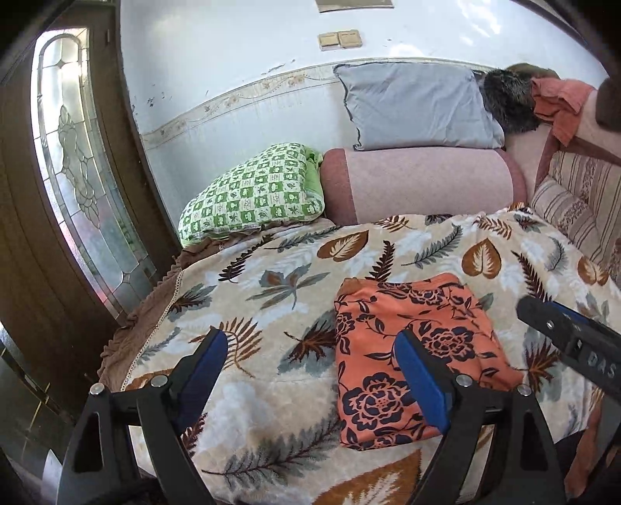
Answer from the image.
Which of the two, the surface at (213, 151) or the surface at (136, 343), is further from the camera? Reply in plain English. The more distant is the surface at (213, 151).
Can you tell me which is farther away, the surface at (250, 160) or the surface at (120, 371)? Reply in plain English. The surface at (250, 160) is more distant.
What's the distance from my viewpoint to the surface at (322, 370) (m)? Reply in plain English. About 0.331 meters from the camera.
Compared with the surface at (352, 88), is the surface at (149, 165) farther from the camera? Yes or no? yes
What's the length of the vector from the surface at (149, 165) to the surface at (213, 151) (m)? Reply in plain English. Around 0.364 meters, point to point.
